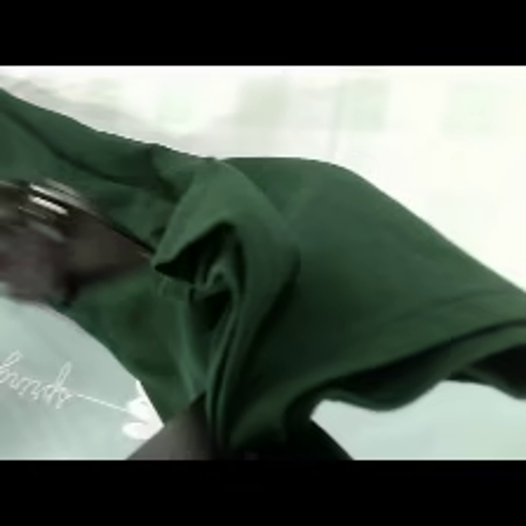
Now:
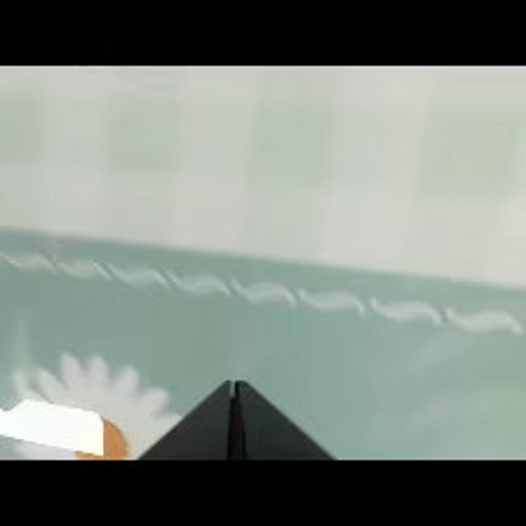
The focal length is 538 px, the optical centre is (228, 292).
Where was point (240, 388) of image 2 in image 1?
on the gripper
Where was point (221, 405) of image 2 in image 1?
on the gripper
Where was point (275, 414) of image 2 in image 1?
on the gripper
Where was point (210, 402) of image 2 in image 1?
on the gripper
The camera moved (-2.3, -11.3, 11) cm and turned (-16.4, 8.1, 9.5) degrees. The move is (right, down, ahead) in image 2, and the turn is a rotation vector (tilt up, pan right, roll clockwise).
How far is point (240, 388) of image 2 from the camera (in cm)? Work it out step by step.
Same point in image 1: it moves with the camera, so can't triangulate
Depth by eye ≈ 18.6 cm
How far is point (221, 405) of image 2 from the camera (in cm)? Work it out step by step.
Same point in image 1: it moves with the camera, so can't triangulate
Depth by eye ≈ 16.8 cm
